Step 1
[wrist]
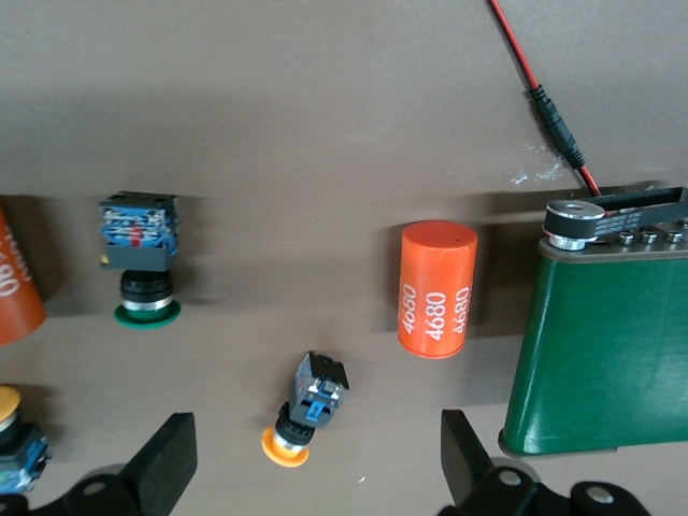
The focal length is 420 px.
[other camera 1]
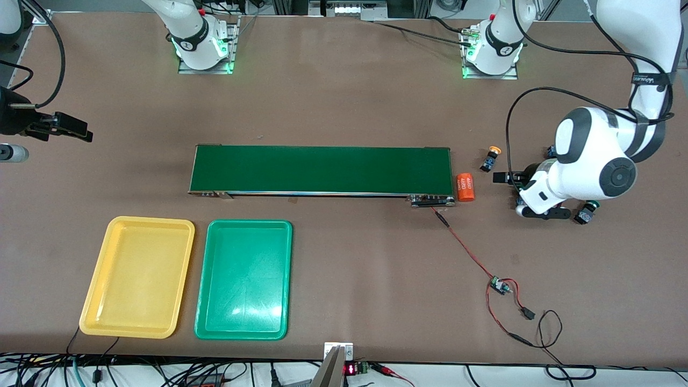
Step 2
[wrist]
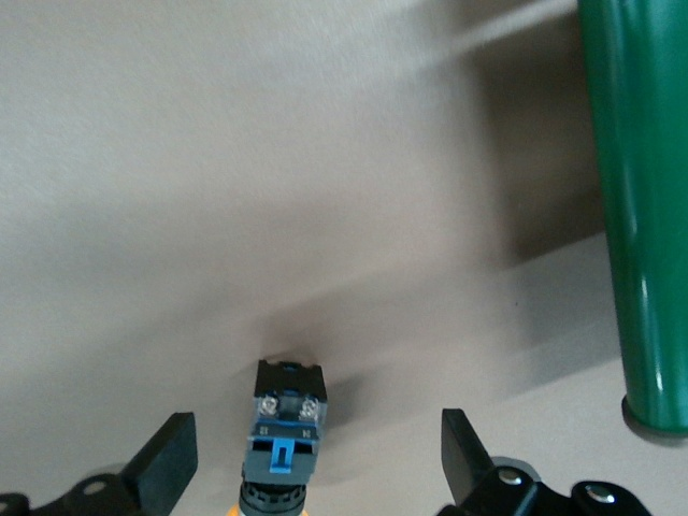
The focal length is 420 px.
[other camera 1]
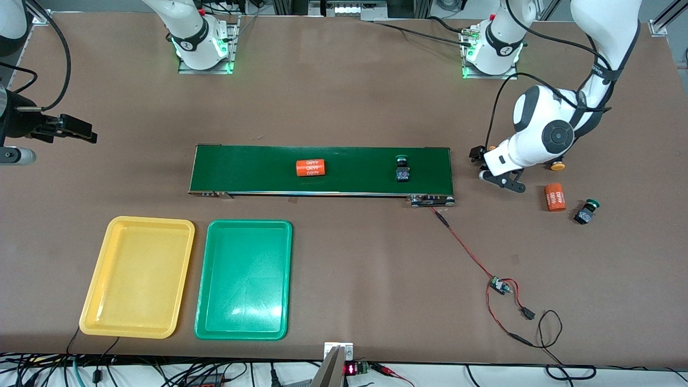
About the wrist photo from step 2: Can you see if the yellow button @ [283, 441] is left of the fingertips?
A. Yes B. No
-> A
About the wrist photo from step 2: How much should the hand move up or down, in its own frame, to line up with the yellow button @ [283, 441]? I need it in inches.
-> 0.3 in down.
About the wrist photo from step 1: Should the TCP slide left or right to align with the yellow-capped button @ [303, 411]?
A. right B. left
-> B
